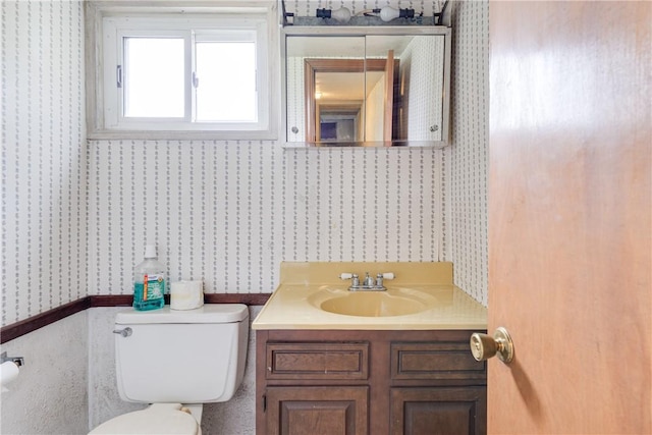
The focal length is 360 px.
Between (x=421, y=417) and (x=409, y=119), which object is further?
(x=409, y=119)

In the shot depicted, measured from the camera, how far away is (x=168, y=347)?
1327 millimetres

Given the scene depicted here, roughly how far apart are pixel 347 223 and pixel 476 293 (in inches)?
22.7

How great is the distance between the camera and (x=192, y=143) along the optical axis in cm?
153

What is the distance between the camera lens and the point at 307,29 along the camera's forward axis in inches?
55.3

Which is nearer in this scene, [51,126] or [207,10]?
[51,126]

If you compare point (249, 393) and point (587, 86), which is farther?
point (249, 393)

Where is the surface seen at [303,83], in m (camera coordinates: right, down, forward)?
(-0.09, -0.54, 1.43)

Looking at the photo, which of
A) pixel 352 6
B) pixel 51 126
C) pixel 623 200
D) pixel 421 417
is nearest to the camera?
pixel 623 200

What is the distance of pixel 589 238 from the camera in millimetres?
437

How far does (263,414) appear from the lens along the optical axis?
104 cm

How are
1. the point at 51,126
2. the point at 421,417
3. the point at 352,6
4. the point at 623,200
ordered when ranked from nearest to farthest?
the point at 623,200
the point at 421,417
the point at 51,126
the point at 352,6

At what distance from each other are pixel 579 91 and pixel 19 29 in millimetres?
1552

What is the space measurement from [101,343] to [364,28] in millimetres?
1689

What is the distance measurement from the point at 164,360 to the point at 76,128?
0.98 metres

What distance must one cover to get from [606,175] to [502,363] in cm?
38

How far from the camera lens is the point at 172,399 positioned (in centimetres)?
132

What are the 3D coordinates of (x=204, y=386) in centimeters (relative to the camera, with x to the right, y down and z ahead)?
(-45, 62, 131)

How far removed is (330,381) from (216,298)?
0.69 m

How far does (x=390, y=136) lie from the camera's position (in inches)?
56.5

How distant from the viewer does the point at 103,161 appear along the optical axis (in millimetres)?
1518

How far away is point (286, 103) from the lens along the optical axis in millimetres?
1435

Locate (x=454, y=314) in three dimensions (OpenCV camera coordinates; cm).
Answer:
(41, 31, 115)
